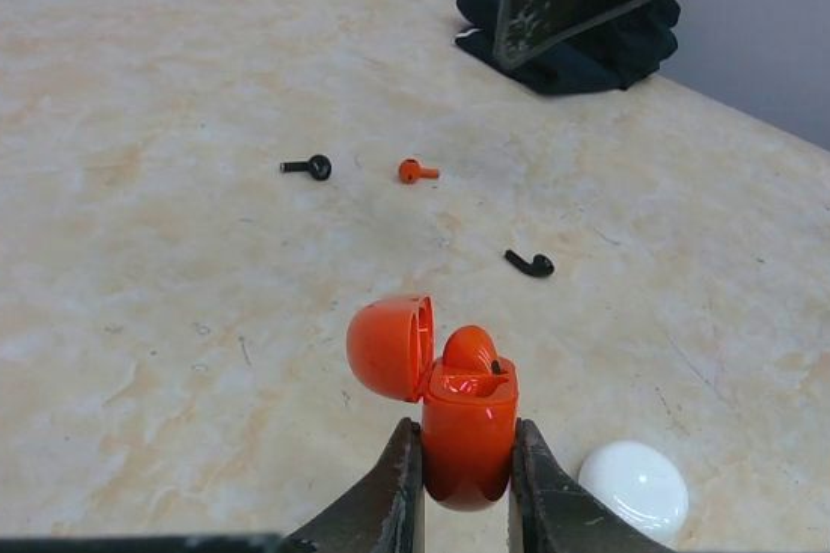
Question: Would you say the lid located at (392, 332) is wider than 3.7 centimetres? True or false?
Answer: False.

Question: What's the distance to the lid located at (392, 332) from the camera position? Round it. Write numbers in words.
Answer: Twelve centimetres.

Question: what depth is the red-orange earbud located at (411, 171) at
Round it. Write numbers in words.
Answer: Forty centimetres.

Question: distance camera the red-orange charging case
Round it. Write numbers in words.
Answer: Thirteen centimetres.

